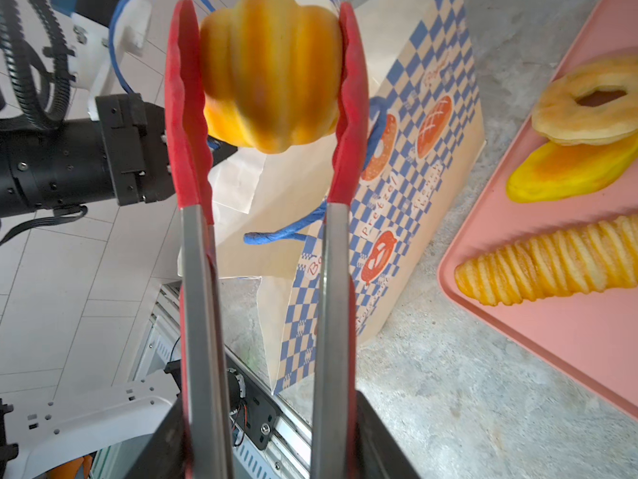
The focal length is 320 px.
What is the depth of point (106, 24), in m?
0.230
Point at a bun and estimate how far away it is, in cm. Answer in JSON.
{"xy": [271, 70], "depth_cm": 11.1}
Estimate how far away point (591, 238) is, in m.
0.305
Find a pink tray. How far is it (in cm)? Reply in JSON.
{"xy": [602, 343], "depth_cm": 30.9}
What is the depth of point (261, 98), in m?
0.114
